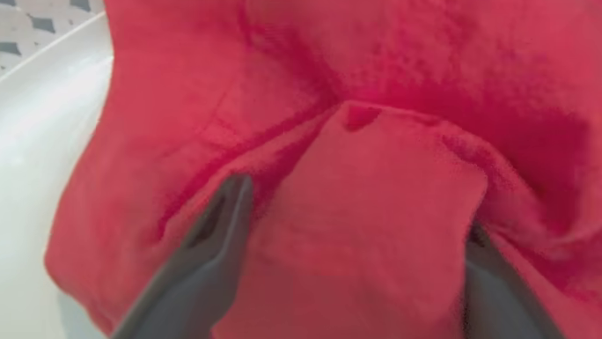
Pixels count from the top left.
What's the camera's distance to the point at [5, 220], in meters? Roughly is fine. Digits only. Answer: 0.17
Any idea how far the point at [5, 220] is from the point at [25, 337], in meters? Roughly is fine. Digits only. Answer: 0.05
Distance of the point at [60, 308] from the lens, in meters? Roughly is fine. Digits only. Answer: 0.17
